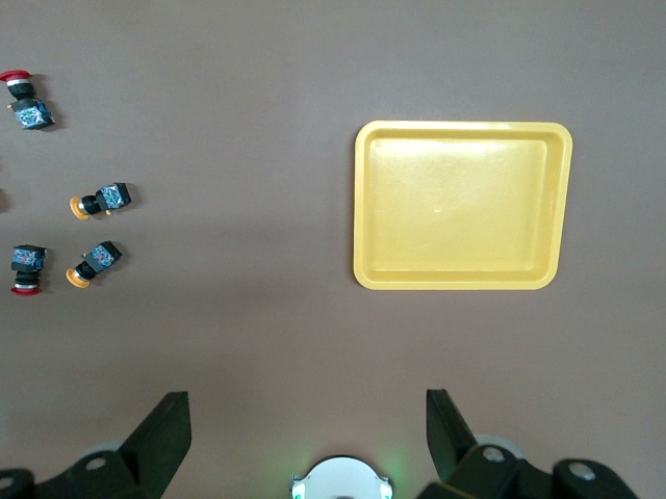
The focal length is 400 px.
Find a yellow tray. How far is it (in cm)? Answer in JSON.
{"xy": [459, 200], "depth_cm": 65.5}
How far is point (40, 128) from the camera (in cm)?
62.0
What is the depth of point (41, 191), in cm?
64.1
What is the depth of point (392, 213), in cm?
65.8
